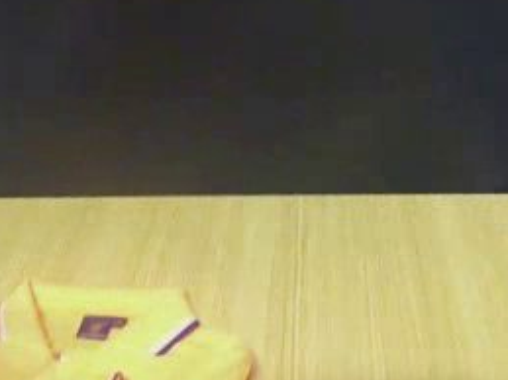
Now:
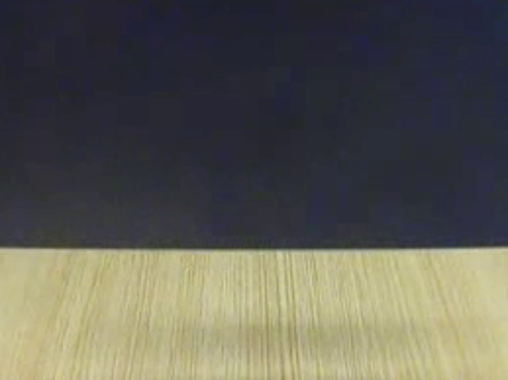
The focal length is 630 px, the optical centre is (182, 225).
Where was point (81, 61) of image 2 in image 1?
[164, 71]
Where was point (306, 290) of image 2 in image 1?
[317, 221]
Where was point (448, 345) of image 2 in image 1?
[410, 255]
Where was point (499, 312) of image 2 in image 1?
[451, 236]
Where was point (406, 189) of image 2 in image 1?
[382, 150]
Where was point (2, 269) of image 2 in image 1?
[110, 211]
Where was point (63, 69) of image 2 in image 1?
[153, 76]
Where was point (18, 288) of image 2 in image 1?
[122, 223]
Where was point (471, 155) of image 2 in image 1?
[423, 126]
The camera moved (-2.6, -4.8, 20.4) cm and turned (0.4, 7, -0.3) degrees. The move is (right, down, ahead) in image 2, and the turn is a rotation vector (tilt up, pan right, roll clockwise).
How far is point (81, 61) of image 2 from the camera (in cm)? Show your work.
Match in image 1: (164, 71)
Lens distortion: too large to triangulate
Depth by eye ≈ 33.2 cm
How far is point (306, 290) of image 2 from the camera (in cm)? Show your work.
Match in image 1: (317, 221)
Lens distortion: too large to triangulate
Depth by eye ≈ 40.7 cm
